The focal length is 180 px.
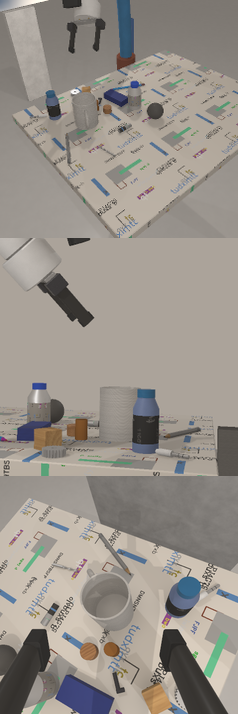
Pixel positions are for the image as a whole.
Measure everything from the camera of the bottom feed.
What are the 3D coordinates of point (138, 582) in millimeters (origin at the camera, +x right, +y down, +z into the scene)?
(41, -27, 381)

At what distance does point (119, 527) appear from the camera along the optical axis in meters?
0.903

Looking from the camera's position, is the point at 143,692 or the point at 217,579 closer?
the point at 143,692

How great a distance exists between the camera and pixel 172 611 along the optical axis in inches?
12.68

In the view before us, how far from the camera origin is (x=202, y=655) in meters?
0.319

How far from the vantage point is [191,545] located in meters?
0.756

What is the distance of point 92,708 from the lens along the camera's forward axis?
0.947 feet

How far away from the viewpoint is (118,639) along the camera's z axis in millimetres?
345

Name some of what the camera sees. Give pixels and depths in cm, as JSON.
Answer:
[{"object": "cylinder", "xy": [111, 649], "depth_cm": 30.3}, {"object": "cube", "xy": [156, 698], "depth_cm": 27.5}, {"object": "bottle", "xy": [183, 597], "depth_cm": 26.4}, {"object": "block", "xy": [83, 696], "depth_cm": 29.6}, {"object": "hex key", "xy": [117, 684], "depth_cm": 31.2}, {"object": "mug", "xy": [107, 600], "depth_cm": 37.1}]

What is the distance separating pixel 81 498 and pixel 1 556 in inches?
61.28

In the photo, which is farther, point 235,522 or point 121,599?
point 235,522

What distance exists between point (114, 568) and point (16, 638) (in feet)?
0.852

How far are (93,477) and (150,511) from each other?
0.845ft

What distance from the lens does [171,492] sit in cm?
58.9

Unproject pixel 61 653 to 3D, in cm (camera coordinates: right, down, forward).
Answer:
(-11.3, 11.5, 34.8)

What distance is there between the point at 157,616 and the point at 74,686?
19.5cm

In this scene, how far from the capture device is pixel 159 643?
33.4 centimetres
